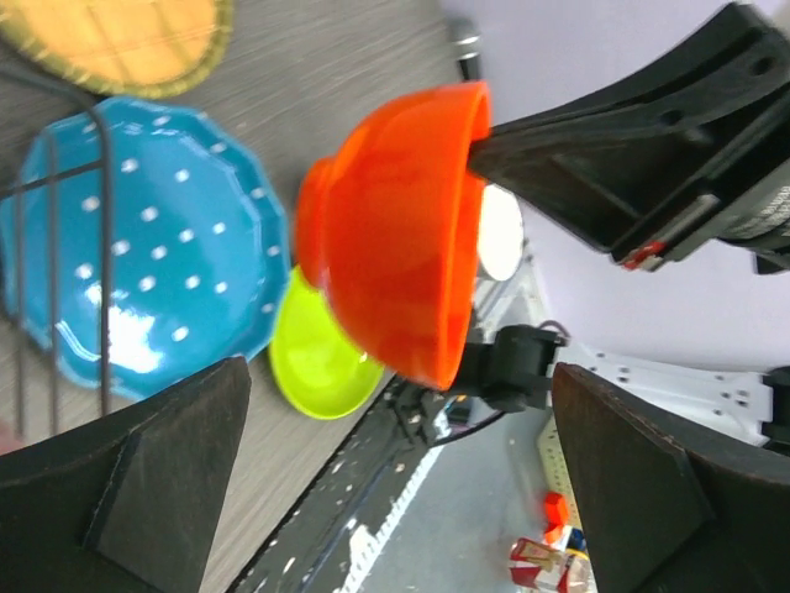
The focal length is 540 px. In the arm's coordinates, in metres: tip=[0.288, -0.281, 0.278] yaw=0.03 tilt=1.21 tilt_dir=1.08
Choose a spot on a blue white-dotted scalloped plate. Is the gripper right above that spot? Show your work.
Blue white-dotted scalloped plate: at (201, 264)
Going straight down, the gripper lands at: (56, 350)
Gap right in the picture ~ 0.097 m
Gap up in the picture ~ 0.059 m
Picture right, in the arm's axes = (cos(yaw), sin(yaw)) = (cos(0.03), sin(0.03)) = (1.000, 0.030)
Picture up, in the arm's axes = (-sin(yaw), cos(yaw)) = (-0.030, 1.000)
Move = gap right * picture right + gap up * picture up = 0.097 * (1.000, 0.030) + 0.059 * (-0.030, 1.000) = (0.095, 0.062) m
Goal = tip + move = (0.288, -0.281) + (0.095, 0.062) = (0.383, -0.219) m
Distance to move = sqrt(0.095**2 + 0.062**2) = 0.113 m
Lined up (within 0.02 m)? 0.113 >= 0.02, so no
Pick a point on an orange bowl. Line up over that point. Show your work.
Orange bowl: at (386, 225)
Going straight down, the gripper lands at: (56, 350)
Gap right in the picture ~ 0.011 m
Gap up in the picture ~ 0.043 m
Picture right, in the arm's axes = (cos(yaw), sin(yaw)) = (cos(0.03), sin(0.03)) = (1.000, 0.030)
Picture up, in the arm's axes = (-sin(yaw), cos(yaw)) = (-0.030, 1.000)
Move = gap right * picture right + gap up * picture up = 0.011 * (1.000, 0.030) + 0.043 * (-0.030, 1.000) = (0.010, 0.043) m
Goal = tip + move = (0.288, -0.281) + (0.010, 0.043) = (0.298, -0.238) m
Distance to move = sqrt(0.010**2 + 0.043**2) = 0.044 m
Lined up to begin with (within 0.02 m)? 0.044 >= 0.02, so no
